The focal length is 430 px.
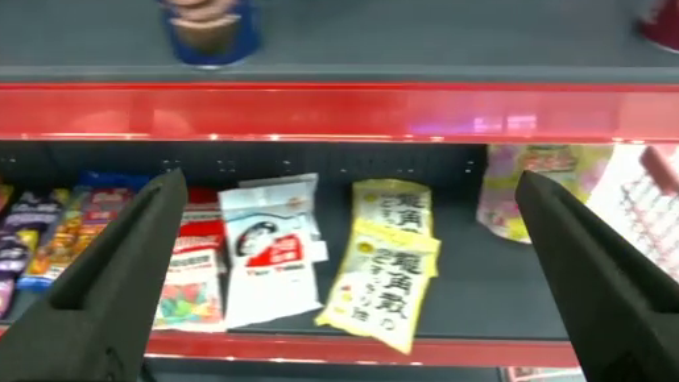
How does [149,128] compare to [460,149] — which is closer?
[149,128]

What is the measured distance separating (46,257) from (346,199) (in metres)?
0.49

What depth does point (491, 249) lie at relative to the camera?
71.5 cm

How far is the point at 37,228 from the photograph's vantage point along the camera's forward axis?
70.3 centimetres

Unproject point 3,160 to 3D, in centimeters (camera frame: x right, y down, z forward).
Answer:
(-61.9, -5.8, 76.6)

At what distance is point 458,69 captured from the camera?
29.5cm

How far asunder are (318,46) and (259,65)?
0.05 m

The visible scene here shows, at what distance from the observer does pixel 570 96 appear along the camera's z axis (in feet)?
0.96

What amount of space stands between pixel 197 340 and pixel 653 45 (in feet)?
1.97

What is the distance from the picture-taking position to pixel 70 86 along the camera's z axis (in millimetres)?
293

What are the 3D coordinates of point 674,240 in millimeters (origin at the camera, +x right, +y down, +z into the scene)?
(407, 60, 548)

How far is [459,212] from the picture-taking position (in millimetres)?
760

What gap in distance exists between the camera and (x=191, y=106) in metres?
0.30

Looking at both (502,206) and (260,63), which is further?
(502,206)

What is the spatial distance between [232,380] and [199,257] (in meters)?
0.43

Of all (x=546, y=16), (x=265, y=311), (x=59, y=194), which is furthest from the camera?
(x=59, y=194)

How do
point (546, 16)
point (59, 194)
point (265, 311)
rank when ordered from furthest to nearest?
point (59, 194) > point (265, 311) > point (546, 16)

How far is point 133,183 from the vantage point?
743 mm

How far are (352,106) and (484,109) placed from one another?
0.09 m

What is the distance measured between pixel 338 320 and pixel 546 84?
418 millimetres

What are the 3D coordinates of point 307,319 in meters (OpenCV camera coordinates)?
(-0.045, 0.184, 0.612)

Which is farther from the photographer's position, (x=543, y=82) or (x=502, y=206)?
(x=502, y=206)

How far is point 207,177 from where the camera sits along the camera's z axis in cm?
78.3
